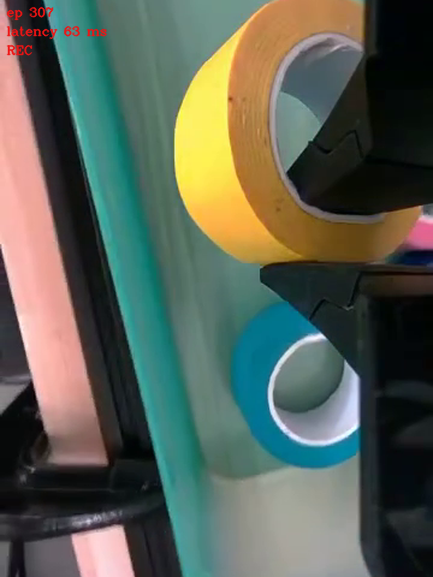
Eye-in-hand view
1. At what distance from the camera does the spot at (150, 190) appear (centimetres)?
Approx. 14.8 centimetres
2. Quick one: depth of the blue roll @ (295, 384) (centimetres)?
Approx. 16.8 centimetres
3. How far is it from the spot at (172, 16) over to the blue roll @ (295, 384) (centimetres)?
Approx. 15.3 centimetres
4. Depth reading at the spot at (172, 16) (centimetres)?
Approx. 14.1 centimetres
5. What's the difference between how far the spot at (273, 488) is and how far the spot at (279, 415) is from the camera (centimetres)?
Approx. 2.9 centimetres
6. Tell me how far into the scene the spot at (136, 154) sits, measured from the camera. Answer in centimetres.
Approx. 14.5 centimetres
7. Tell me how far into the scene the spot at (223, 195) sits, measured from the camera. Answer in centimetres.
Approx. 8.3 centimetres
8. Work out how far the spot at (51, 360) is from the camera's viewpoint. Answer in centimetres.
Approx. 15.0 centimetres
